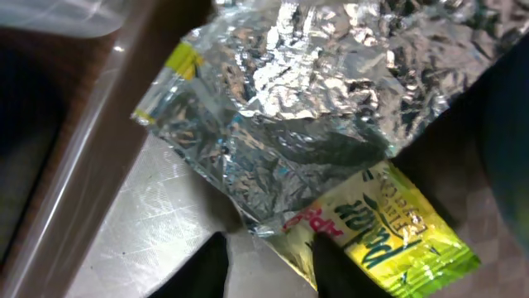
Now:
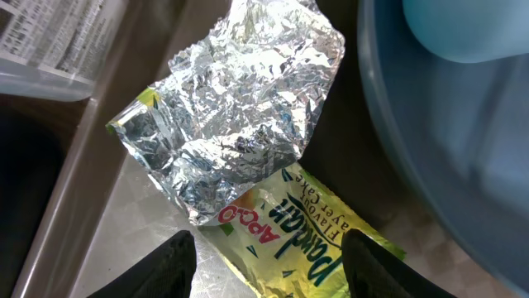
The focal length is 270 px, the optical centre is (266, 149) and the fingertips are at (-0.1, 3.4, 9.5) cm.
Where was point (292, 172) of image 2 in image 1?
[374, 170]
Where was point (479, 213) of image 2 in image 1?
out of view
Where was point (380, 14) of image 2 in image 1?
out of view
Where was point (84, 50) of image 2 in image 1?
out of view
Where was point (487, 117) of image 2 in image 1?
out of view
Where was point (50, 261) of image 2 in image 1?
[54, 243]
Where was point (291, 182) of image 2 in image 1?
[371, 182]
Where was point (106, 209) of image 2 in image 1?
[123, 186]
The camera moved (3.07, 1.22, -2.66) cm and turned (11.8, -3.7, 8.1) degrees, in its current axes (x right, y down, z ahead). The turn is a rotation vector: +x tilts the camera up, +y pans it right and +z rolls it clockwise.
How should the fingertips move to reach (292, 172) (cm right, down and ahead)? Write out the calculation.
Same point in image 1: (374, 170)
Lens distortion: small
Without the rotation = (374, 170) rotated by (-11.8, 3.7, -8.1) degrees = (405, 211)
Shift in x = 405 - 292 = 113 px
Pixels from centre = 405 - 266 = 139 px
Depth = (focal length * move right - pixels from centre * move ahead) / shift = (270 * 3.07 - 139 * (-2.66)) / 113 = (828.9 - (-369.74)) / 113 = 1198.64 / 113 = 10.6 cm
Right of the camera = (x - centre x) * depth / focal length = (292 - 266) * 10.6 / 270 = 1.0 cm
Down from the camera = (y - centre y) * depth / focal length = (172 - 149) * 10.6 / 270 = 0.9 cm
From the fingertips = (right, down, depth) - fingertips = (1.0, 0.9, 10.6) - (-0.1, 3.4, 9.5) = (1.1, -2.5, 1.1) cm
Between the fingers? no
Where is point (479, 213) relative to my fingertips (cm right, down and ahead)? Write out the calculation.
Same point in image 1: out of view, so can't triangulate
Estimated depth ≈ 11.6 cm
Right of the camera ≈ 9.3 cm
Down from the camera ≈ 2.8 cm
From the fingertips = (right, down, depth) - fingertips = (9.3, 2.8, 11.6) - (-0.1, 3.4, 9.5) = (9.4, -0.6, 2.1) cm
Between the fingers? no
